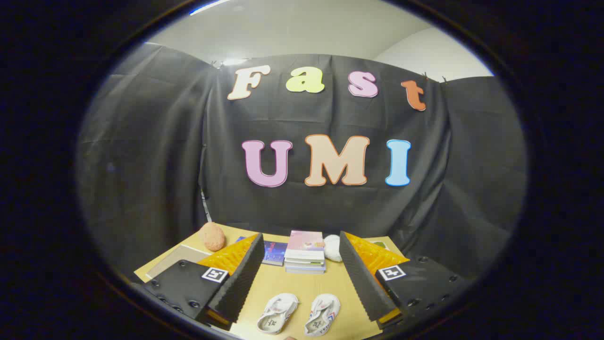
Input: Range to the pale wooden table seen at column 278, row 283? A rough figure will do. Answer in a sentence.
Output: In camera coordinates, the pale wooden table seen at column 278, row 283 has a depth of 436 mm.
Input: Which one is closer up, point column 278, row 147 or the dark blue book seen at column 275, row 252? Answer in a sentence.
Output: In the depth comparison of point column 278, row 147 and the dark blue book seen at column 275, row 252, the closer one is the dark blue book seen at column 275, row 252.
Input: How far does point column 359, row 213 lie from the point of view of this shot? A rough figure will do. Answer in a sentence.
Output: The camera is separated from point column 359, row 213 by 860 mm.
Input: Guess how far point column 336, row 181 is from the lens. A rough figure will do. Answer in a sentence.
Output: In this image, the depth of point column 336, row 181 is roughly 844 mm.
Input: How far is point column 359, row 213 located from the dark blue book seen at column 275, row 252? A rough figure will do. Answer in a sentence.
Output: The dark blue book seen at column 275, row 252 lies at a distance from point column 359, row 213 of about 545 mm.
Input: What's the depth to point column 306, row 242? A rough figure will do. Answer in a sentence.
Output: The estimated depth of point column 306, row 242 from the camera is 618 mm.
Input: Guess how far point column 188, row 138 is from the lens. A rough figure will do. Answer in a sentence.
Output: The z-distance from the camera to point column 188, row 138 is 786 mm.
